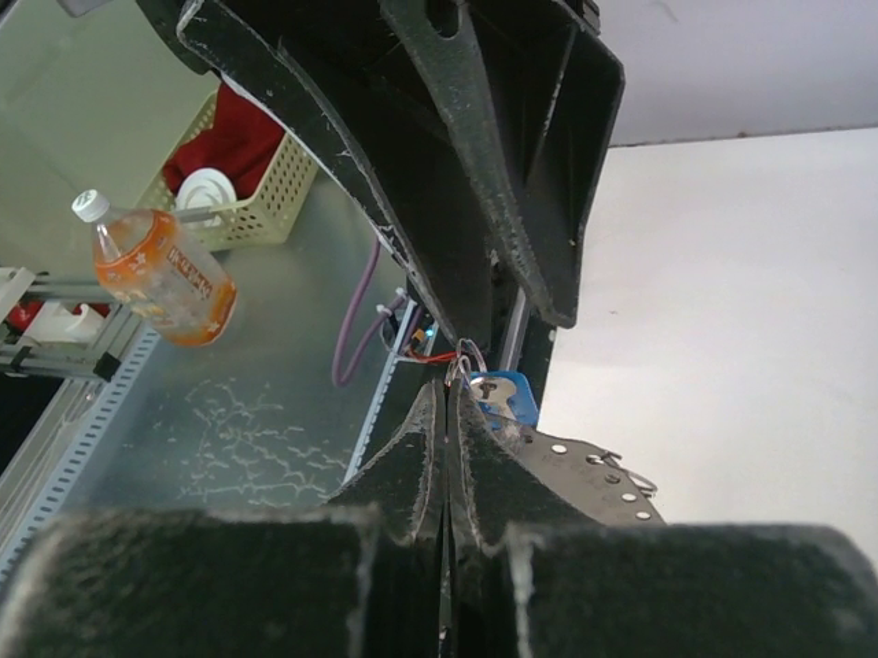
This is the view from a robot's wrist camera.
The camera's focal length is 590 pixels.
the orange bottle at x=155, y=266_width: 98 mm
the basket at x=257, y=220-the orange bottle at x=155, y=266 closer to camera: The orange bottle
